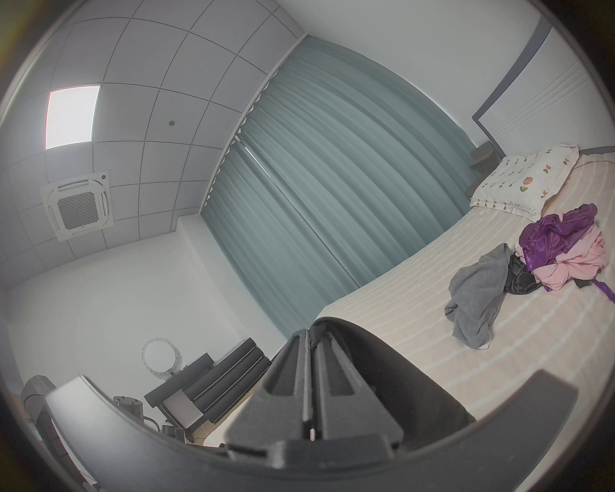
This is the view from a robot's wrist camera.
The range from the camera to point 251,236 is 2.29 metres.
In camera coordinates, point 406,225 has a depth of 1.34 metres.
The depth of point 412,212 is 1.28 metres.
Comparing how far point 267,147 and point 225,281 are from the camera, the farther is point 225,281.
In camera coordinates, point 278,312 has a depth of 2.42 metres.
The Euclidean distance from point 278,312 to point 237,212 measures 1.62 metres.
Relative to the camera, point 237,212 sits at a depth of 2.32 metres.
